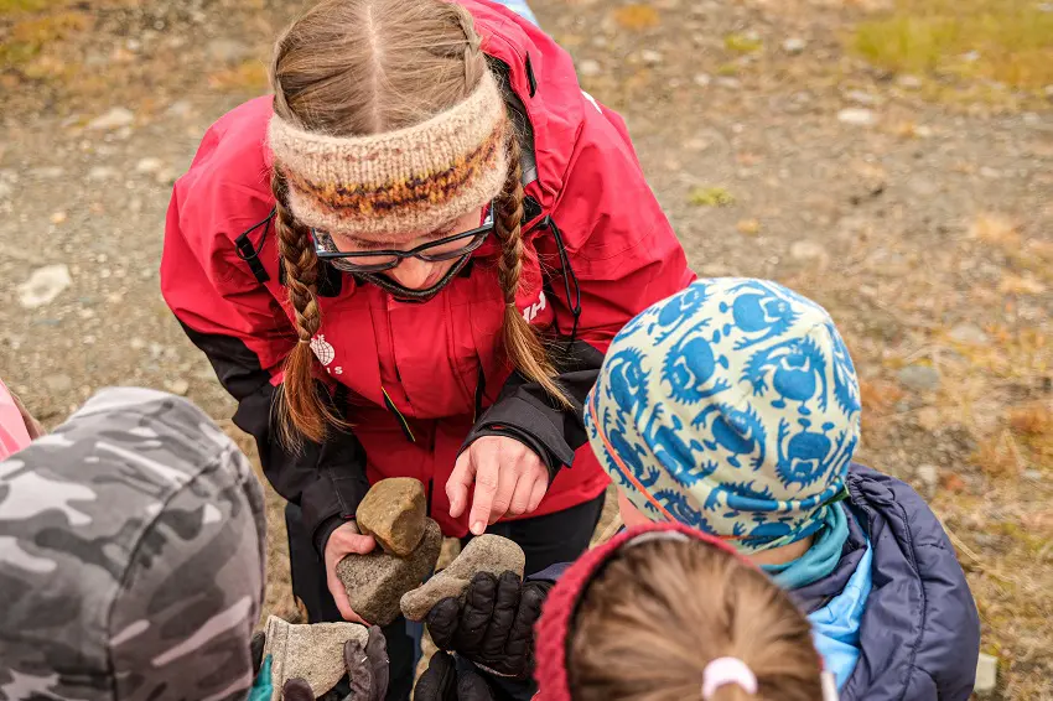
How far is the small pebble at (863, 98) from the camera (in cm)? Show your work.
Opposite edges: (844, 93), (878, 102)
Real span ~ 21.0 cm
Apparent span = sqrt((878 - 844)**2 + (102 - 93)**2) = 35 px
Focal length ~ 910 px
Depth = focal length * real span / apparent span = 910 * 21.0 / 35 = 546.0 cm
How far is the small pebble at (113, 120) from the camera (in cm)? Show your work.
Opposite edges: (87, 125), (133, 113)
Real span ~ 27.7 cm
Apparent span = sqrt((133 - 87)**2 + (125 - 113)**2) = 48 px
Depth = focal length * real span / apparent span = 910 * 27.7 / 48 = 525.1 cm
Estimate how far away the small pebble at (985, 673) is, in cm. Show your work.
Opposite edges: (989, 654), (983, 695)
Real span ~ 13.1 cm
Apparent span = sqrt((989 - 983)**2 + (695 - 654)**2) = 41 px
Depth = focal length * real span / apparent span = 910 * 13.1 / 41 = 290.8 cm
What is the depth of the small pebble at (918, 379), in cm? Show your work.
Opposite edges: (897, 378), (939, 378)
Real span ~ 17.8 cm
Apparent span = 939 - 897 = 42 px
Depth = focal length * real span / apparent span = 910 * 17.8 / 42 = 385.7 cm
